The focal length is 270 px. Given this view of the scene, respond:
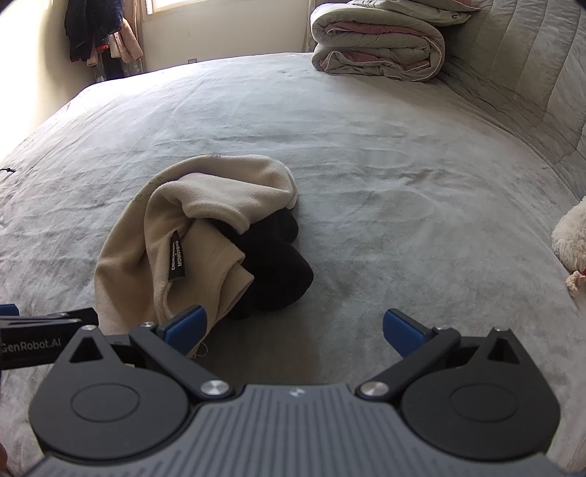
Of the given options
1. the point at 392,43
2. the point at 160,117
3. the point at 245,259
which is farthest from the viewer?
the point at 392,43

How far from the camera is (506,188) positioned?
0.362 metres

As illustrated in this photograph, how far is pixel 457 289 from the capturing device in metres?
0.242

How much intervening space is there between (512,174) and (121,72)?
2916mm

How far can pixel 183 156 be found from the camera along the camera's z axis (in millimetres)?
433

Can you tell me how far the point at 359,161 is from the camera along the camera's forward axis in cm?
40.2

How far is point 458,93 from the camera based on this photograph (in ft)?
2.348

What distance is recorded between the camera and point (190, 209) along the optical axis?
174mm

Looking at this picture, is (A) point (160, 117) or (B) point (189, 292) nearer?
(B) point (189, 292)

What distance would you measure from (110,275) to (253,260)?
0.413 feet

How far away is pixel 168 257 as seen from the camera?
0.178 m

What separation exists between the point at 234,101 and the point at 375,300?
0.615 metres

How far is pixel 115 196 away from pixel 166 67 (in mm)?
2438

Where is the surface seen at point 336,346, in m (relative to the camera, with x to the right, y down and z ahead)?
(0.034, 0.085, 0.210)

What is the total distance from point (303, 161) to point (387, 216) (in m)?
0.161

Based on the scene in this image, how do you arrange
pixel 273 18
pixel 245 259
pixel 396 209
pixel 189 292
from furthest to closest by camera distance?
pixel 273 18 > pixel 396 209 > pixel 245 259 > pixel 189 292

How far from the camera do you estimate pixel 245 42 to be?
1.896m

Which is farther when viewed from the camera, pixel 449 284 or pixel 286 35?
pixel 286 35

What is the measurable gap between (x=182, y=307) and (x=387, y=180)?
1.062ft

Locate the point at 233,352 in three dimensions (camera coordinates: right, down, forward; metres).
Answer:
(-0.051, 0.089, 0.206)

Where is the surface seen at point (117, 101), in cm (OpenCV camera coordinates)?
(-71.1, -56.7, 81.0)

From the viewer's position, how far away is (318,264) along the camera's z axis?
0.269 m

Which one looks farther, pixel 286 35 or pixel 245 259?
pixel 286 35
